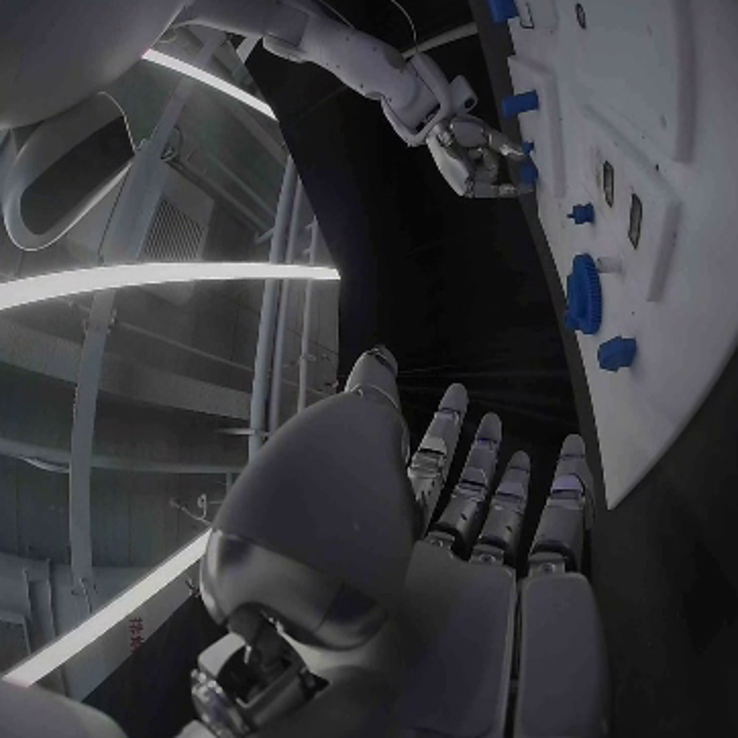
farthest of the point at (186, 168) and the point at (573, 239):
the point at (186, 168)
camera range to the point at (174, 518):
2.07 metres
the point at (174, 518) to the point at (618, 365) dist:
2.97 metres
